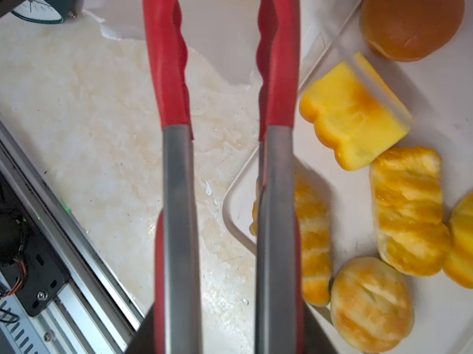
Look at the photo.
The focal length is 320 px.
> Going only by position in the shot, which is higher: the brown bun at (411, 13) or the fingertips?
the brown bun at (411, 13)
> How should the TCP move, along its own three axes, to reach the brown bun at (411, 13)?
right 0.182 m, then up 0.049 m, then forward 0.277 m
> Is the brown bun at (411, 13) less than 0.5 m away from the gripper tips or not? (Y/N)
Y
